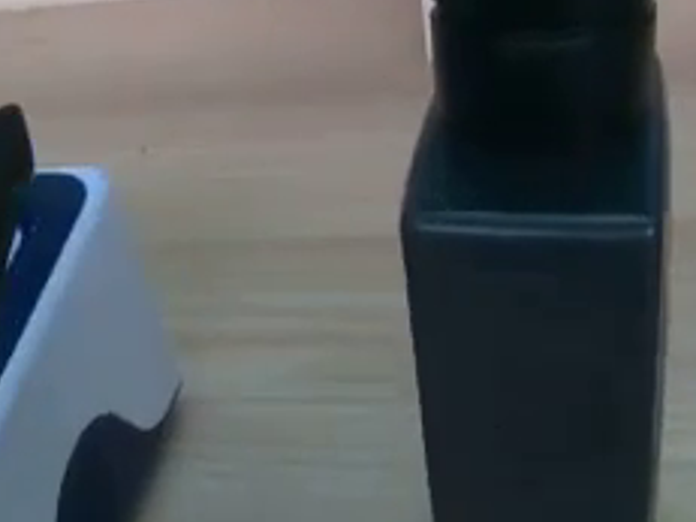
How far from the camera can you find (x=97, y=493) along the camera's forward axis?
0.196 metres

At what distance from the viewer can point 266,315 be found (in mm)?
279

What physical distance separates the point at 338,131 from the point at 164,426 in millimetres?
141

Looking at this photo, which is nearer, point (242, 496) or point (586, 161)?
point (586, 161)

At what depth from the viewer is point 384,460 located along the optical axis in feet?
0.767

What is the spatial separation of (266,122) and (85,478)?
19.8cm

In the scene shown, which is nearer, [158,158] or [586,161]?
[586,161]

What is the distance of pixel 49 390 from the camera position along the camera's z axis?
176mm

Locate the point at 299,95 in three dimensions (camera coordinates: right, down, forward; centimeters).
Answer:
(-1.8, -6.5, 37.8)

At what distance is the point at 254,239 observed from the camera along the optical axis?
0.307 metres

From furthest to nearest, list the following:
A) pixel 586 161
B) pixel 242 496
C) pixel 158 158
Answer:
pixel 158 158, pixel 242 496, pixel 586 161

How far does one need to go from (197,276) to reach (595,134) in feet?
0.647

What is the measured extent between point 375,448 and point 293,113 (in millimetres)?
165

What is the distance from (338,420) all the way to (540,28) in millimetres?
155

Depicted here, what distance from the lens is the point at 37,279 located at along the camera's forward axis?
0.186 m

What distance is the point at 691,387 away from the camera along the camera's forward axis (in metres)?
0.239

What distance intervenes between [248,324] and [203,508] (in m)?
0.061

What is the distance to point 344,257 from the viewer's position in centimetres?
29.5

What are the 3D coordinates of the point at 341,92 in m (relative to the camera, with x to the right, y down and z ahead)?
(-0.002, -0.066, 0.376)

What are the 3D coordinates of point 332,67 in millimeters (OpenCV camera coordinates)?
(-6, -79, 393)

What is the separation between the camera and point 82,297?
7.50 inches

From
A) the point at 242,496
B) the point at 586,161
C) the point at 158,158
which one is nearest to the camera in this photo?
the point at 586,161
